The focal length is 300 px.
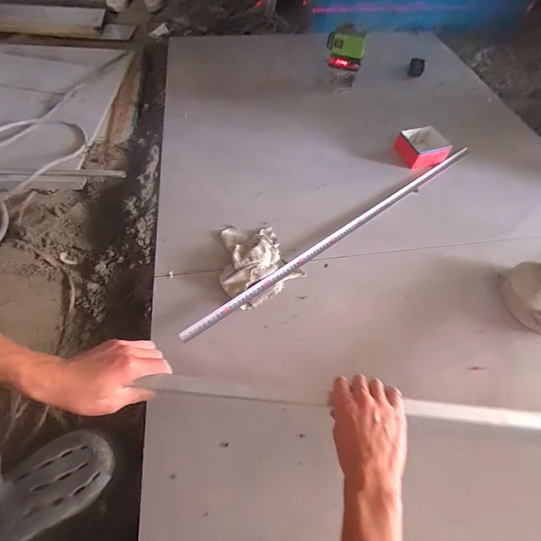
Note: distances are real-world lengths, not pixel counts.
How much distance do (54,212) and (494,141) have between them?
129.8cm

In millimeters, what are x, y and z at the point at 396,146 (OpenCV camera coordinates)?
(368, -365, 885)

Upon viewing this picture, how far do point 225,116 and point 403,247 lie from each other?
790 mm

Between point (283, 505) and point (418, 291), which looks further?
point (418, 291)

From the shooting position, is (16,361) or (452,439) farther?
(452,439)

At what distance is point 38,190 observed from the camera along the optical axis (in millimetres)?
796

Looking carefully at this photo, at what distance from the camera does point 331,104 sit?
1.023 meters

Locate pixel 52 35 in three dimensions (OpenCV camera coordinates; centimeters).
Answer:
(-99.1, -106.9, 137.3)

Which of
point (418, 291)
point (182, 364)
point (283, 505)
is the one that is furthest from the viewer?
point (418, 291)

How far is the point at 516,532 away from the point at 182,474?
0.507m

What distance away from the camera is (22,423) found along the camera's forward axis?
536 mm

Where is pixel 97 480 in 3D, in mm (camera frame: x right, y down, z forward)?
(-265, 322, 462)

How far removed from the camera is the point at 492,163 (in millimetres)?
893

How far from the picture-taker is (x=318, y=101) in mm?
1030

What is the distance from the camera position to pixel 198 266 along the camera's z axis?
0.668 m

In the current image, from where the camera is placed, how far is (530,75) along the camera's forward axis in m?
1.274

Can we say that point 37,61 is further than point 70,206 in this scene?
Yes

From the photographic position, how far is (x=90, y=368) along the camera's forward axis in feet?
1.213

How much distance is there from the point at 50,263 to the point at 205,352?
0.431 meters

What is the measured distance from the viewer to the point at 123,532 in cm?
45.8

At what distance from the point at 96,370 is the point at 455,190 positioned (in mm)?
919

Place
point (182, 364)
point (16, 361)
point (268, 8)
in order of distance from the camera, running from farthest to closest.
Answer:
point (268, 8) → point (182, 364) → point (16, 361)

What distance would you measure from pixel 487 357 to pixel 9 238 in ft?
3.374
